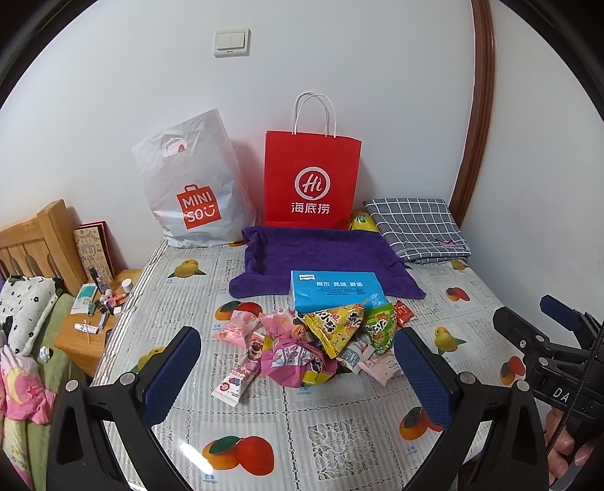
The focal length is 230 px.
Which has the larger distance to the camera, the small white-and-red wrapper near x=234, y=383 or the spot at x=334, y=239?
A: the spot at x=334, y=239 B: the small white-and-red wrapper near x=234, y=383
A
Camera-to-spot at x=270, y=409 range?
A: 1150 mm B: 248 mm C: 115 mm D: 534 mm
B
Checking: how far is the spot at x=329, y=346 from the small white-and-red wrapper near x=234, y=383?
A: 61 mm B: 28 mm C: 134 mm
C
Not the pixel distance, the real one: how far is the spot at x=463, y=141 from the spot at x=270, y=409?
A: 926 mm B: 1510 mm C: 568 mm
A
